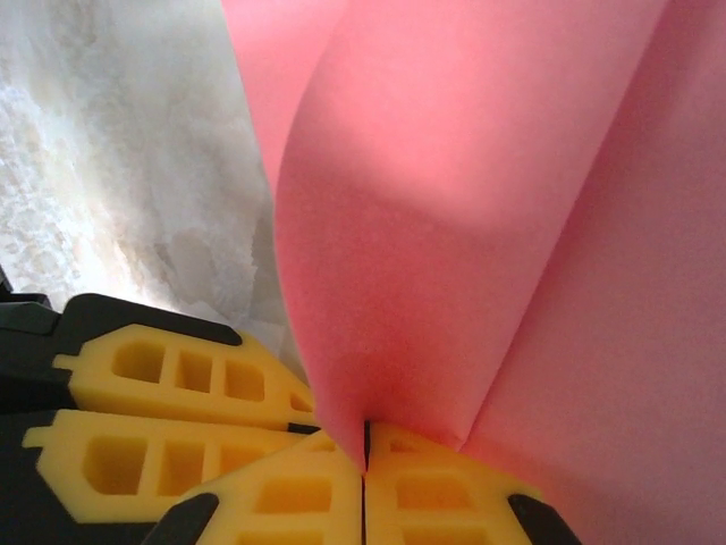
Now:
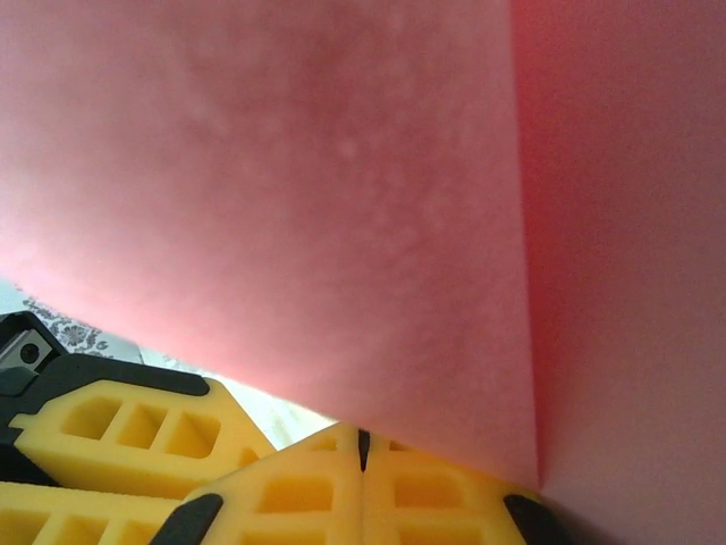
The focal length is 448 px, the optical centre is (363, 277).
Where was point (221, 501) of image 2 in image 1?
on the gripper
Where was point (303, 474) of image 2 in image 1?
moved
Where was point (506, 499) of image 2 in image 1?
on the gripper
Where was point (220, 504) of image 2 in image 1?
on the gripper
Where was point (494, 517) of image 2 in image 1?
on the gripper
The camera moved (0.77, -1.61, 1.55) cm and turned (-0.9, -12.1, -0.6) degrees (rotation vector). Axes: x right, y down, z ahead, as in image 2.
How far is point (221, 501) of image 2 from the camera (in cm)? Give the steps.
Match in image 1: it moves with the camera, so can't triangulate
Depth by eye ≈ 6.2 cm
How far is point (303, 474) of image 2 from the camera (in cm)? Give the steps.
Match in image 1: it moved, so can't triangulate
Depth by eye ≈ 7.0 cm
